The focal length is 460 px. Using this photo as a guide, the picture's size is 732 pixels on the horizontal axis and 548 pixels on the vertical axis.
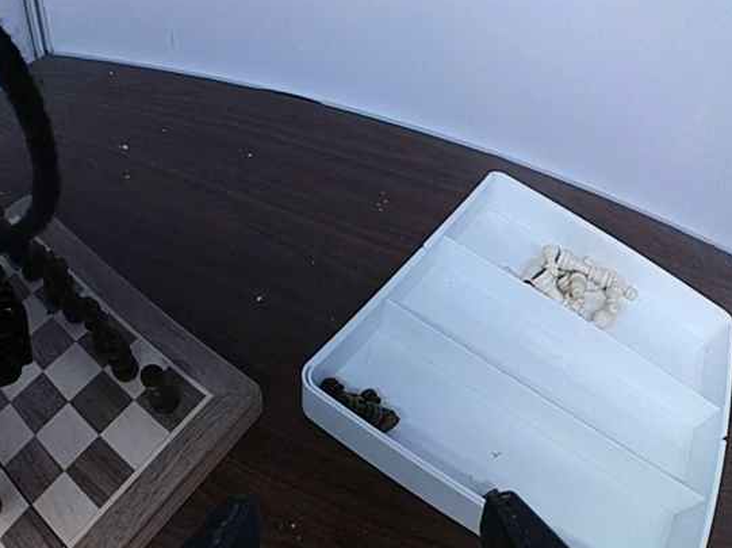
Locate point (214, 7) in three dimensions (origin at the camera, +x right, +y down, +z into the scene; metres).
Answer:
(-0.194, -0.342, 0.499)

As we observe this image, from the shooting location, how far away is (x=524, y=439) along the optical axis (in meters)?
0.272

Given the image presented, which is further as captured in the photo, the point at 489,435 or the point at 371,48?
the point at 371,48

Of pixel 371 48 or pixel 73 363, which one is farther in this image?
pixel 371 48

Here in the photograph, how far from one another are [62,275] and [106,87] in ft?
1.333

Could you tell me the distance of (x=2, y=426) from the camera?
0.200 meters

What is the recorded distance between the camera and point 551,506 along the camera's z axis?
0.243 metres

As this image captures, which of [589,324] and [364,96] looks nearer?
[589,324]

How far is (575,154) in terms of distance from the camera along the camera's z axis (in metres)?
0.495

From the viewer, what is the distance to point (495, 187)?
0.400 m

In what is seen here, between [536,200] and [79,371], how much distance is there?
14.92 inches

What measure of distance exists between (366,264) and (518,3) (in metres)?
0.317

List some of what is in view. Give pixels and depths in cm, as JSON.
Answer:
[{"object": "bench", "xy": [264, 196], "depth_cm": 39.7}, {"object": "white tray", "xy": [533, 414], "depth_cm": 27.2}]

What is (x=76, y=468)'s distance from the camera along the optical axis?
7.79 inches

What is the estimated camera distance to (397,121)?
1.792 ft

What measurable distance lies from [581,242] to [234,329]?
300mm

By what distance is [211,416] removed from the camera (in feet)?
0.771

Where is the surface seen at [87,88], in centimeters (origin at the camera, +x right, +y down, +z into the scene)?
(-37.4, -24.9, 50.3)
